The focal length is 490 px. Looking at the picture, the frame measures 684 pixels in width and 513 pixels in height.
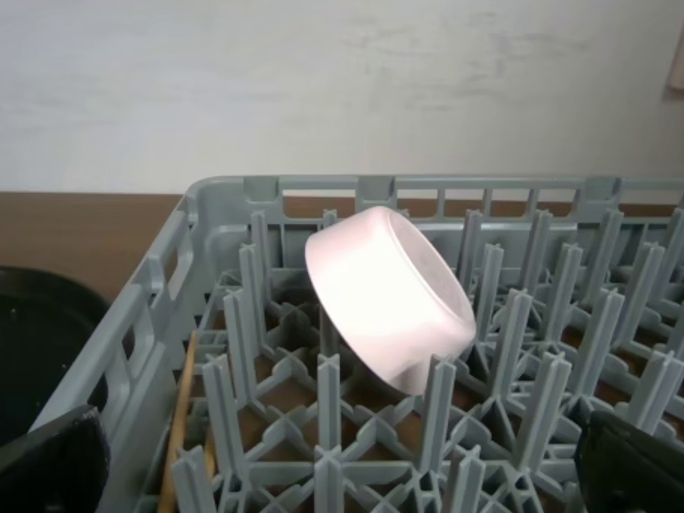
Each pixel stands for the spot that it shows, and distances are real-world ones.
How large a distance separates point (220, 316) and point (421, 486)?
211mm

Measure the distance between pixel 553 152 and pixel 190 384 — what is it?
50.2cm

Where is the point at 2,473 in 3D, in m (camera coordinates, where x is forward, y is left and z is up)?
(0.067, 0.047, -0.030)

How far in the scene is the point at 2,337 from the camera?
37.9cm

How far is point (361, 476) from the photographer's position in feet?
0.861

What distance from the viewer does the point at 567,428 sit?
291 mm

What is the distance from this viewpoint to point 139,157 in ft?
2.014

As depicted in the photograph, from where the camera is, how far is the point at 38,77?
0.570 meters

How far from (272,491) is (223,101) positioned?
1.496 feet

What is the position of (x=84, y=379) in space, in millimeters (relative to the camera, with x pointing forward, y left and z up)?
(206, 110, -53)

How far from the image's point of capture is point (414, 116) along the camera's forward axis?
58.2 centimetres

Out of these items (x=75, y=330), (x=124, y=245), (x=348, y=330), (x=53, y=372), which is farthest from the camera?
(x=124, y=245)

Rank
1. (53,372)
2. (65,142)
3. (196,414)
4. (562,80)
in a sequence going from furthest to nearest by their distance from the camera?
(65,142) > (562,80) > (53,372) > (196,414)

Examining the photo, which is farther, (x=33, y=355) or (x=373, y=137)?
(x=373, y=137)

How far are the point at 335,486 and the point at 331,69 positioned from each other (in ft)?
1.497

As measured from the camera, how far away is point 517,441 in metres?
0.265

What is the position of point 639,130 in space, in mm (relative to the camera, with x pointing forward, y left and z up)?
(584, -357, 152)

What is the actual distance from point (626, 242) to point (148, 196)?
21.58 inches

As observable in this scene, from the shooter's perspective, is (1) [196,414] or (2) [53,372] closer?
(1) [196,414]

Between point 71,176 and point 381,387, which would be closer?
point 381,387

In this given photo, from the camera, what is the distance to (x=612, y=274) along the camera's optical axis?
17.55 inches

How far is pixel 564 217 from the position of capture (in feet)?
1.420

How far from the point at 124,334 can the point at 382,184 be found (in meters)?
0.243
